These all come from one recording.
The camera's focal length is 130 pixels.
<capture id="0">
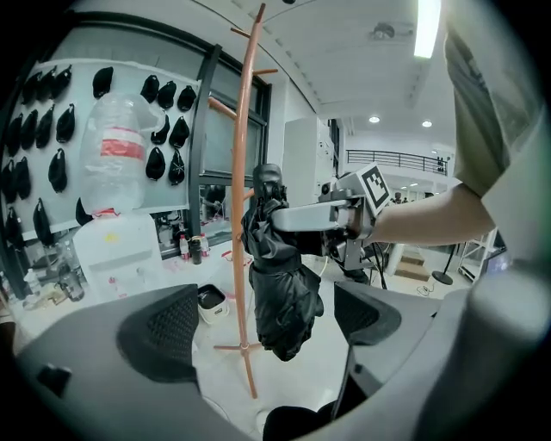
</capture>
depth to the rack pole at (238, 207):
32.7 cm
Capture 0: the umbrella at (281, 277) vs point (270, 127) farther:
Point (270, 127)
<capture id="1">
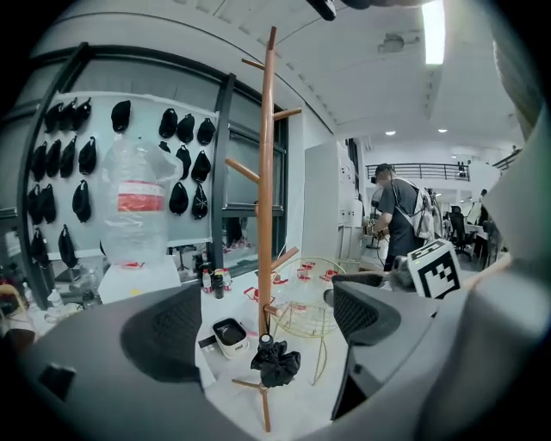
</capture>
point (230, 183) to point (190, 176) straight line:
36.1 cm
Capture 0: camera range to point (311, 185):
133.1 cm
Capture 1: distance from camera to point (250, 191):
131.7 cm
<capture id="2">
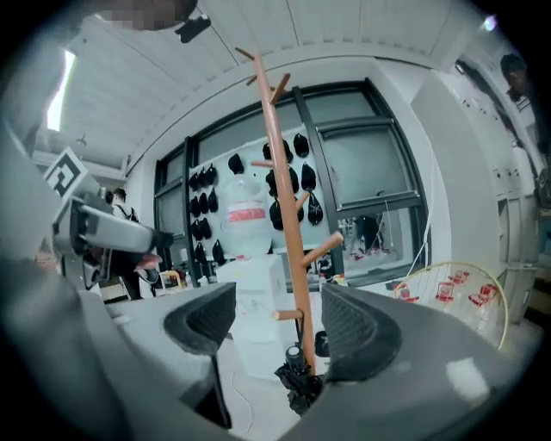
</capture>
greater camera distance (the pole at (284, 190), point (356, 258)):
Point (356, 258)
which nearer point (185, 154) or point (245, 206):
Point (245, 206)
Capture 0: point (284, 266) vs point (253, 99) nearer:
Point (284, 266)
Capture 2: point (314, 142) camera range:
105.4 cm
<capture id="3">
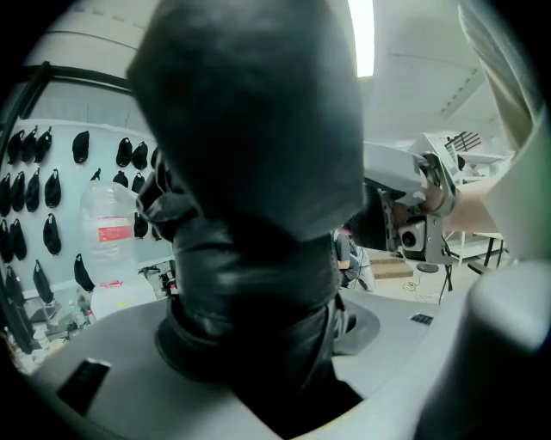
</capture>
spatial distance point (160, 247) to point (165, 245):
5.2 cm
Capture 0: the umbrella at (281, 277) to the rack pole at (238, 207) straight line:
23.1 cm
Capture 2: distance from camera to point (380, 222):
97.2 cm
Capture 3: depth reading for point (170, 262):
102.6 cm
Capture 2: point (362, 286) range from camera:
93.9 cm
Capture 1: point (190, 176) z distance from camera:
92.7 cm
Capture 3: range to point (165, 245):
99.2 cm
